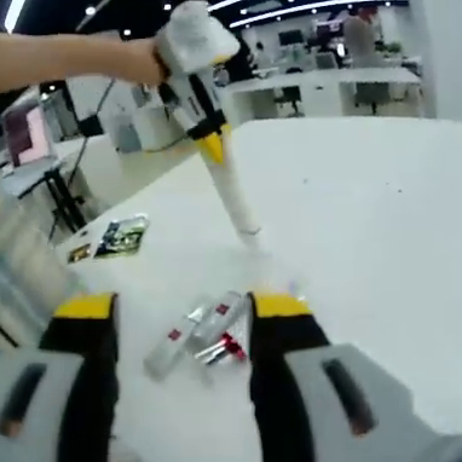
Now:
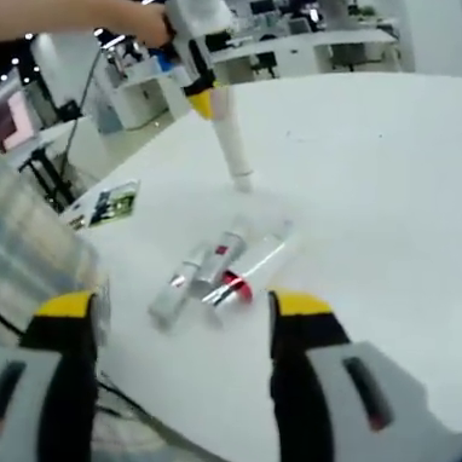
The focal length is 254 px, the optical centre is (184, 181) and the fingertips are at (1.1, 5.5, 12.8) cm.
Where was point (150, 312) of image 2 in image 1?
[145, 362]
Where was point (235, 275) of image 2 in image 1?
[232, 337]
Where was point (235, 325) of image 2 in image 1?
[227, 385]
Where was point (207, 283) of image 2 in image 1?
[204, 340]
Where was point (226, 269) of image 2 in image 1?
[225, 330]
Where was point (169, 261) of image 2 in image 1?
[170, 310]
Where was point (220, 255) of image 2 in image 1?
[221, 315]
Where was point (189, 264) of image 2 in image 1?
[188, 318]
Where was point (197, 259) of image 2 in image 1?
[197, 314]
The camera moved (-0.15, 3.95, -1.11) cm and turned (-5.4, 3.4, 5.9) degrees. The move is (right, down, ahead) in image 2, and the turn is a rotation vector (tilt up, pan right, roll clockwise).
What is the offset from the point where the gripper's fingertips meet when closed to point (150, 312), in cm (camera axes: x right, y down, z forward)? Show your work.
Match in image 1: (145, 362)
Lens distortion: too large to triangulate
Depth ≈ 26.9 cm
Right of the camera ≈ -4.0 cm
Down from the camera ≈ 15.4 cm
Offset = (right, down, depth) − fingertips = (-4.0, 15.4, 26.9) − (1.1, 5.5, 12.8) = (-5.1, 9.9, 14.1) cm
Between the fingers? no
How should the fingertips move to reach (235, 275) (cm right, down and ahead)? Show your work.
Match in image 1: (232, 337)
Lens distortion: too large to triangulate
Depth ≈ 25.7 cm
Right of the camera ≈ 5.5 cm
Down from the camera ≈ 10.1 cm
Offset = (right, down, depth) − fingertips = (5.5, 10.1, 25.7) − (1.1, 5.5, 12.8) = (4.4, 4.6, 12.9) cm
Between the fingers? no
